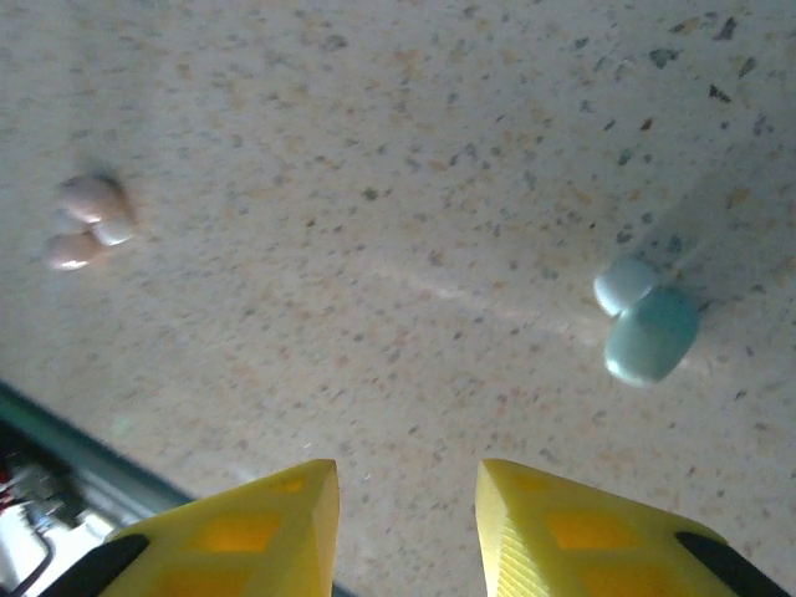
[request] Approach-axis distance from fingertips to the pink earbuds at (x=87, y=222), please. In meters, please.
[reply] About 0.103 meters, forward only.
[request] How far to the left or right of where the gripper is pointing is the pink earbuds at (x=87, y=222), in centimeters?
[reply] Estimate: 11.6 centimeters left.
